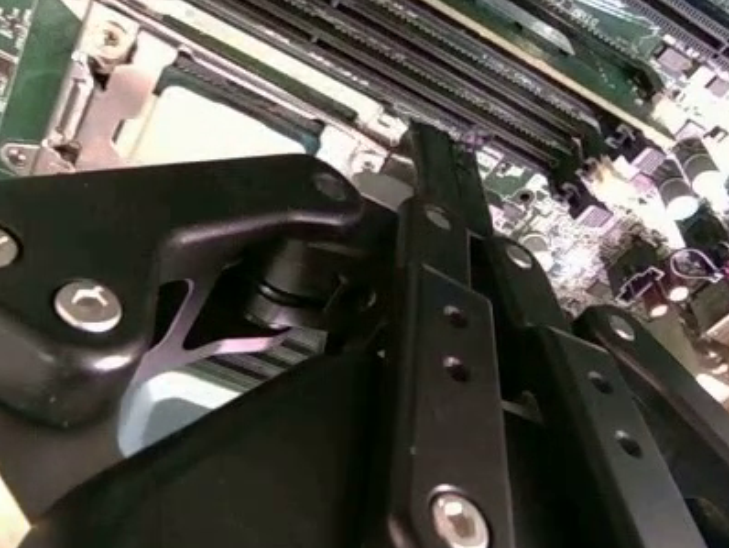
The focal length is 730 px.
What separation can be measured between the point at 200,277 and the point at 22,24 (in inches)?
4.43

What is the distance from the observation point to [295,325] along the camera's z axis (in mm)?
111

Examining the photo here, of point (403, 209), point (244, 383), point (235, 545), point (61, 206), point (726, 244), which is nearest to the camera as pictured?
point (235, 545)

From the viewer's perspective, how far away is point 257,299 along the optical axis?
0.109 metres

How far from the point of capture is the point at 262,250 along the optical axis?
0.345 ft

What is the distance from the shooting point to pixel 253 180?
10.5 centimetres

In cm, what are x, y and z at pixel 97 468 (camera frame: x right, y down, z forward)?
(-2.6, 1.9, 7.1)

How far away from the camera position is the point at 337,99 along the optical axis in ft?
0.590

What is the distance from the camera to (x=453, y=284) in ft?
0.325

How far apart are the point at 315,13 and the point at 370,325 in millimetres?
93

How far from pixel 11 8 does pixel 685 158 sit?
0.173m

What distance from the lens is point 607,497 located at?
0.076 m

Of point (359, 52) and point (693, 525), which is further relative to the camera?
point (359, 52)

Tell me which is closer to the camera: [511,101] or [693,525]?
[693,525]

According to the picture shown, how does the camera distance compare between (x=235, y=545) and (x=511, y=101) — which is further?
(x=511, y=101)

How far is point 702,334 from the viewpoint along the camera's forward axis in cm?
21.4

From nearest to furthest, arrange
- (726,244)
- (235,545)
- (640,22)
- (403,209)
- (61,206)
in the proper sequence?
(235,545), (61,206), (403,209), (640,22), (726,244)

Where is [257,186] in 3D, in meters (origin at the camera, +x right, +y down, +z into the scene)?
(-0.015, -0.013, 0.104)

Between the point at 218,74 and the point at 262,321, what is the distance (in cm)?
8.7

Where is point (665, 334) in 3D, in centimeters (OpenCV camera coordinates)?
(9.2, 1.8, 22.2)

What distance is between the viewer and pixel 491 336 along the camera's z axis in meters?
0.093
